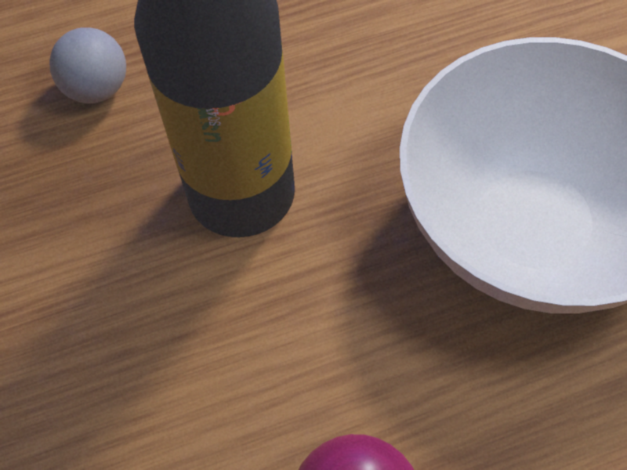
lens-to-ball at <88, 65> distance (centimetres): 47.0
depth order the surface at <382, 455> vs the surface at <594, 260> - farther: surface at <594, 260>
camera-to-bowl at <526, 172> distance (centimetres): 46.8
estimated depth of the surface at <522, 41> (centimetres): 43.9
camera depth of the surface at <296, 356> (centimetres): 42.5
